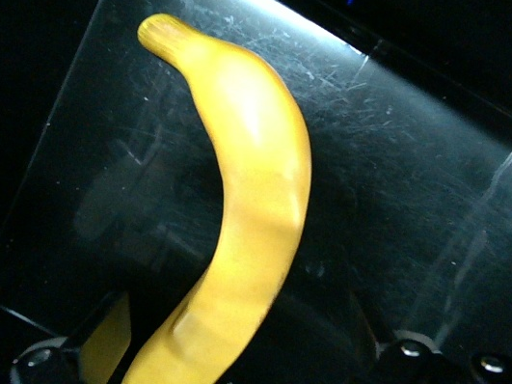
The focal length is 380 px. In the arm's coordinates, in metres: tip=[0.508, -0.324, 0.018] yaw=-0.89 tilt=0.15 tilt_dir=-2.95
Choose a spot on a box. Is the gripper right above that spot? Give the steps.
Box: pixel (417, 162)
Where the gripper would land: (241, 297)
Error right in the image ≈ 0.080 m
Error up in the image ≈ 0.055 m
Image right, in the arm's axes = (cos(yaw), sin(yaw)) = (cos(-0.89), sin(-0.89)) = (0.629, -0.777)
Image up, in the arm's axes = (-sin(yaw), cos(yaw)) = (0.777, 0.629)
Move = error right · image right + error up · image up = 0.080 · (0.629, -0.777) + 0.055 · (0.777, 0.629) = (0.093, -0.028) m
New position = tip + move = (0.508, -0.324) + (0.093, -0.028) = (0.601, -0.352) m
Distance to move = √(0.093² + (-0.028)²) = 0.097 m
Lined up (within 0.02 m)? 0.097 ≥ 0.02, so no
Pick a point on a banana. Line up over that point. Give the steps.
Banana: pixel (253, 210)
Where the gripper would land: (241, 297)
Error right in the image ≈ 0.007 m
Error up in the image ≈ 0.046 m
Image right, in the arm's axes = (cos(yaw), sin(yaw)) = (cos(-0.89), sin(-0.89)) = (0.629, -0.777)
Image up, in the arm's axes = (-sin(yaw), cos(yaw)) = (0.777, 0.629)
Move = error right · image right + error up · image up = 0.007 · (0.629, -0.777) + 0.046 · (0.777, 0.629) = (0.040, 0.023) m
New position = tip + move = (0.508, -0.324) + (0.040, 0.023) = (0.548, -0.301) m
Distance to move = √(0.040² + 0.023²) = 0.046 m
Lined up already (within 0.02 m)? 0.046 ≥ 0.02, so no
